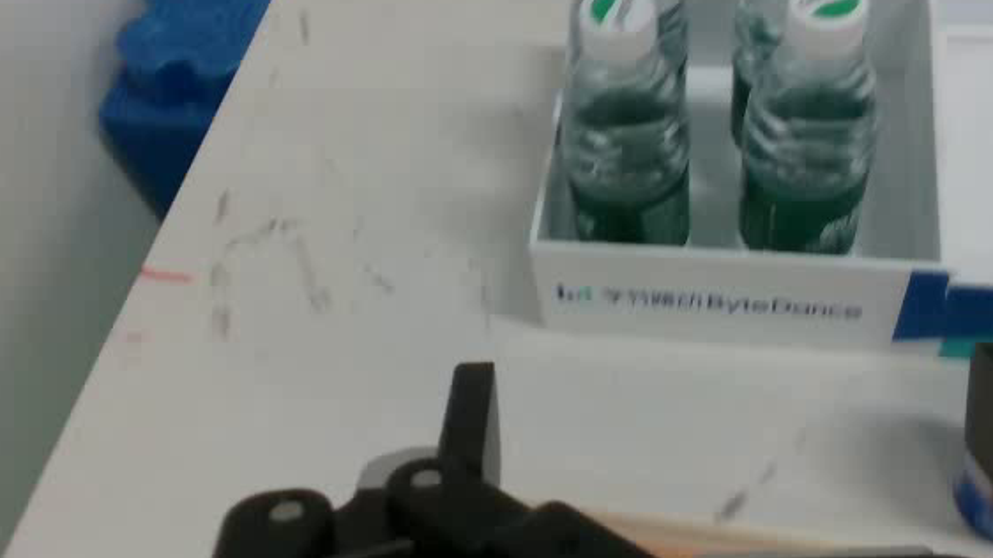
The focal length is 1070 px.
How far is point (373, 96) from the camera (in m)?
0.689
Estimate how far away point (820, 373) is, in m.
0.542
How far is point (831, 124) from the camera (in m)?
0.455
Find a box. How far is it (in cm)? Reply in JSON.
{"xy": [988, 212], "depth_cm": 49.8}
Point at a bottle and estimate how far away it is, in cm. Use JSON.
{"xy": [811, 106], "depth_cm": 45.1}
